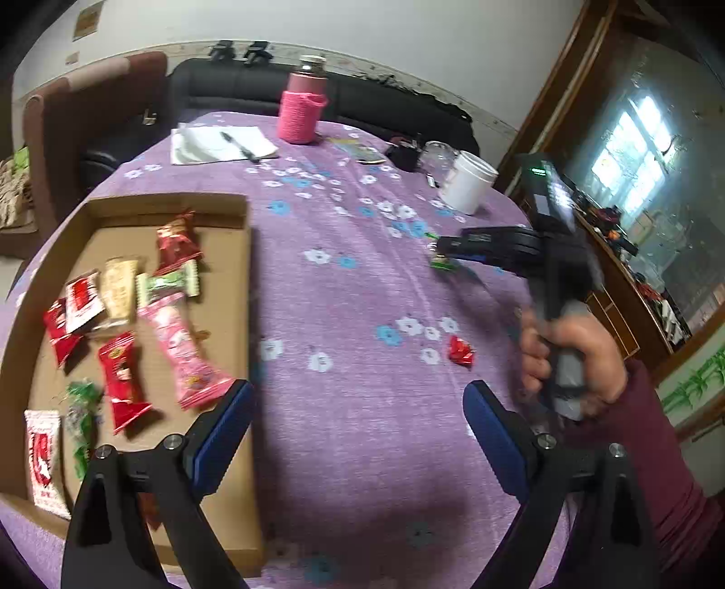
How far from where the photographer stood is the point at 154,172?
0.893 ft

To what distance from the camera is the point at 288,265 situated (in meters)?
0.258

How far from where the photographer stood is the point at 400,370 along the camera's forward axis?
22.5 cm

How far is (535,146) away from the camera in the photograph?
3.925 ft

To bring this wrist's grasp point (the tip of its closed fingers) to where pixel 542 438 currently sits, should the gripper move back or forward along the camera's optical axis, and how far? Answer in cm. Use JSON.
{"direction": "back", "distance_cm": 6.2}

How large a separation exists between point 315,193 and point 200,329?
0.784 ft

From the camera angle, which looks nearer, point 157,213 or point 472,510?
point 472,510

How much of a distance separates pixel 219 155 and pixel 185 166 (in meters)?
0.065

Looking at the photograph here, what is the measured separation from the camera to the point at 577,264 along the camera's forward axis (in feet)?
0.487

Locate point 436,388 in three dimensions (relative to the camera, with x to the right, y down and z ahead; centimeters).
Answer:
(6.5, 7.2, 22.4)

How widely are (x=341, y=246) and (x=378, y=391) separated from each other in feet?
0.535

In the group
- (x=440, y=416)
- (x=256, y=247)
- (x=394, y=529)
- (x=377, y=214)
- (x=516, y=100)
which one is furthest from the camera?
(x=516, y=100)

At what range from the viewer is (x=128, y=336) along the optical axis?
142mm

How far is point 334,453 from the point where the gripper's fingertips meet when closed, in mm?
74

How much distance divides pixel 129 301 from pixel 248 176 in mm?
252

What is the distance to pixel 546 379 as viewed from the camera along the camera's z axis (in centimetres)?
17.3

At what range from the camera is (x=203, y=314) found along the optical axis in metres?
0.192

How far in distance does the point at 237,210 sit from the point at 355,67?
1.496 m

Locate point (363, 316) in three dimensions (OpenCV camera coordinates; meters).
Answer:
(0.003, 0.010, 0.249)

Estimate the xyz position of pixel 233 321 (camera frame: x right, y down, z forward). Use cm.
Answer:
(-9.8, 1.3, 19.9)

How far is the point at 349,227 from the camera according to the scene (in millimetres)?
320

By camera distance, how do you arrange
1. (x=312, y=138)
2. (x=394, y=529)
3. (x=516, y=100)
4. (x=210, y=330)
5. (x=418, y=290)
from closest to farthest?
1. (x=394, y=529)
2. (x=210, y=330)
3. (x=418, y=290)
4. (x=312, y=138)
5. (x=516, y=100)

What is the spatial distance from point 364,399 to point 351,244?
0.570 feet

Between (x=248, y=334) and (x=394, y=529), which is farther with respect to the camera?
(x=248, y=334)

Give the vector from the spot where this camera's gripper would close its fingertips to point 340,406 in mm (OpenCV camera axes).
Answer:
(-13, 37, 59)

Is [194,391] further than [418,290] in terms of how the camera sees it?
No

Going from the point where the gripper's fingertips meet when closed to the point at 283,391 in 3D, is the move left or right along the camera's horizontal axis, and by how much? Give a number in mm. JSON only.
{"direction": "left", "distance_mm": 53}
